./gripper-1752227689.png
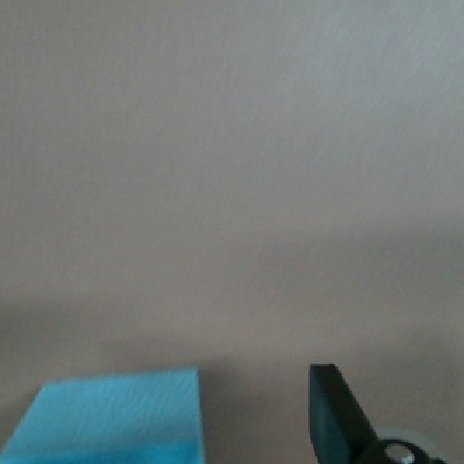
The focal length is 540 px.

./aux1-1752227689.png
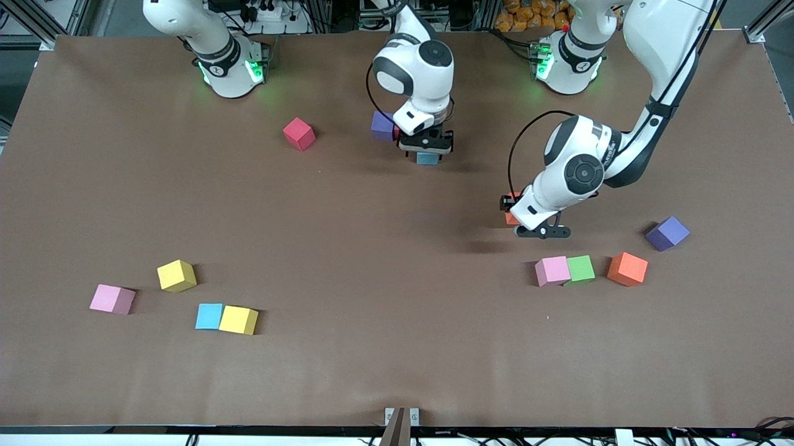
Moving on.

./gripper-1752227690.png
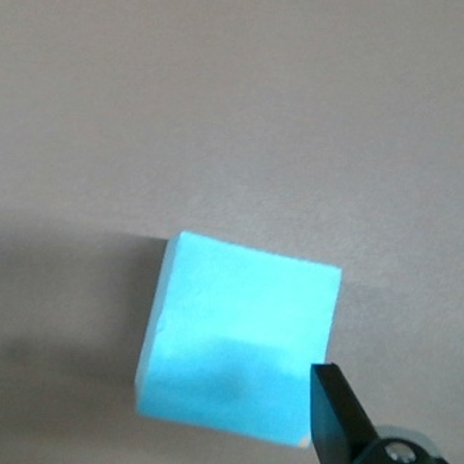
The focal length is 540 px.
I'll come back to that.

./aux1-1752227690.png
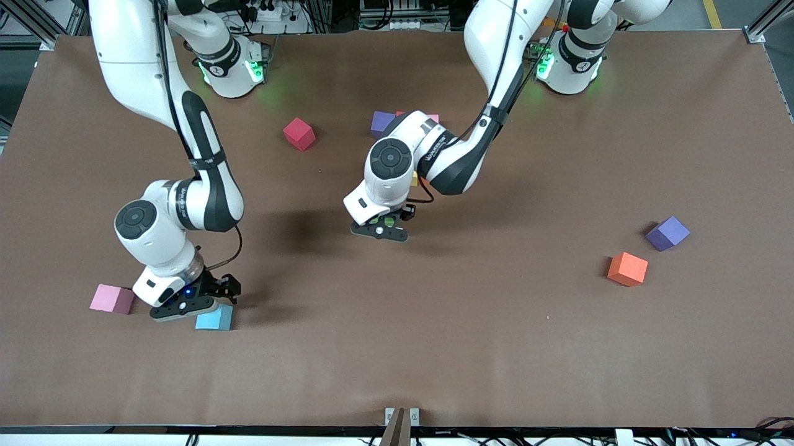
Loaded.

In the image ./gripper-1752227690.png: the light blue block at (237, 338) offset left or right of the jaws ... 28 millimeters right
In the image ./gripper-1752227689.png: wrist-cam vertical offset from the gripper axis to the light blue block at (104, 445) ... 17 millimeters down
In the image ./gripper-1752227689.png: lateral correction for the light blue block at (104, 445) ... Left
